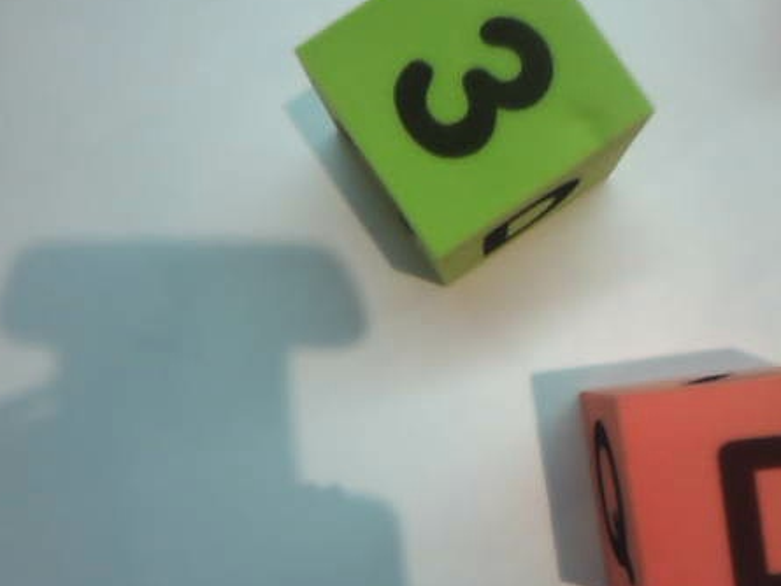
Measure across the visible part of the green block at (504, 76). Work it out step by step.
Physical span ≈ 5.0 cm
Endpoints: (370, 166), (590, 19)
Span in pixels = √((590 − 370)² + (166 − 19)²) = 265 px
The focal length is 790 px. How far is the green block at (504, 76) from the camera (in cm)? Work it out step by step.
Distance = focal length × physical span / span in pixels = 790 × 5.0 / 265 = 14.9 cm
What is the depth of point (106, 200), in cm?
20.0
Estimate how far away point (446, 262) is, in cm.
15.9
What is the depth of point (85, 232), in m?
0.200
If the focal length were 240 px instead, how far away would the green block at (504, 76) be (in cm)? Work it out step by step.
Distance = focal length × physical span / span in pixels = 240 × 5.0 / 265 = 4.5 cm
